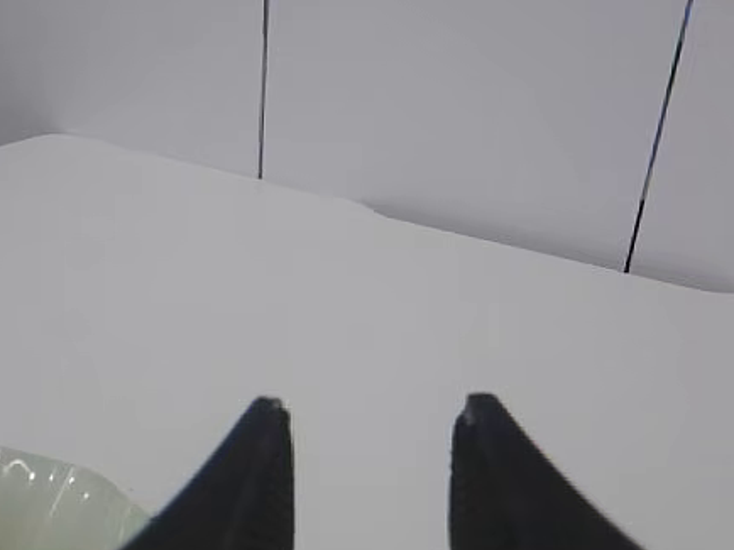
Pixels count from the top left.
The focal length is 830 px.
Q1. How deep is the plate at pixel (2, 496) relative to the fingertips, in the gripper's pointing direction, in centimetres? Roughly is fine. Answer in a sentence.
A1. For the fingertips to be even with the plate at pixel (2, 496), the arm must advance 19 cm.

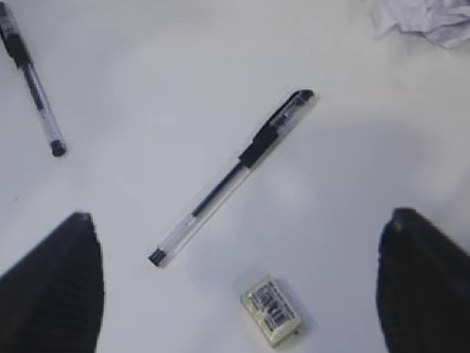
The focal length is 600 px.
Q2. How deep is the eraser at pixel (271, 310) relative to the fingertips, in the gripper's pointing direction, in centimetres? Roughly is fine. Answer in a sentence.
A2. For the fingertips to be even with the eraser at pixel (271, 310), the arm must advance 16 cm.

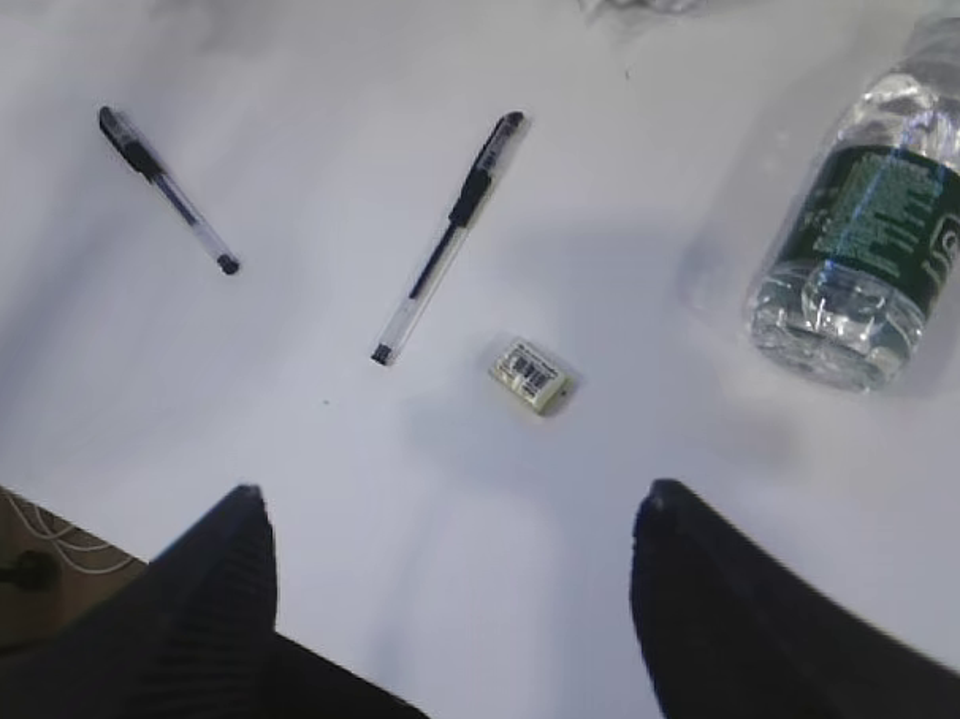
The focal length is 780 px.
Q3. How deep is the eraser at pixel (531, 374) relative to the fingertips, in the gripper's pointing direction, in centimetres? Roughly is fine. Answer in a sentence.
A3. For the fingertips to be even with the eraser at pixel (531, 374), the arm must advance 22 cm.

